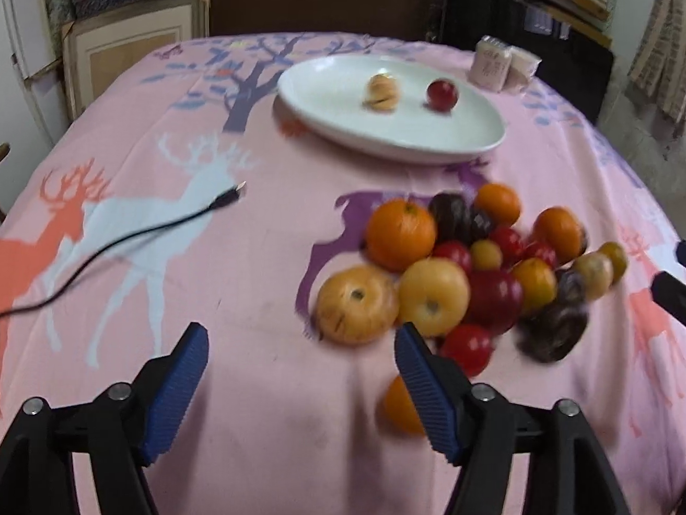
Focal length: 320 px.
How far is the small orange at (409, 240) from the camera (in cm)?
19.9
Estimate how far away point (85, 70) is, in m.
0.944
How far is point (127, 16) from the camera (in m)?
0.850
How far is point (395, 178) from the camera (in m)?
0.261
